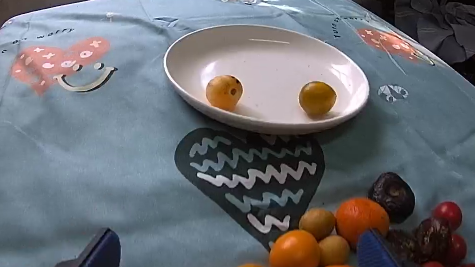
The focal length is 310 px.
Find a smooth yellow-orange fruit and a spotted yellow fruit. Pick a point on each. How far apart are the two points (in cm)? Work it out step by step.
Smooth yellow-orange fruit: pixel (316, 97), depth ~ 31.6 cm
Spotted yellow fruit: pixel (224, 92), depth ~ 31.0 cm
Gap across the image ~ 9.7 cm
Depth gap = 31.6 - 31.0 = 0.6 cm
Total distance = sqrt(gap across the image**2 + depth gap**2) = sqrt(9.7**2 + 0.6**2) = 9.7 cm
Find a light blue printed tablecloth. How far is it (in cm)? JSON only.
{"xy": [63, 152], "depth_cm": 25.9}
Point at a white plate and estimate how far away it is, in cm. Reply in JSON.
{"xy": [188, 47], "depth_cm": 40.0}
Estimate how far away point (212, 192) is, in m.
0.25
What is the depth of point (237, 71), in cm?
39.7
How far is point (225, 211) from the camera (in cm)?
24.3
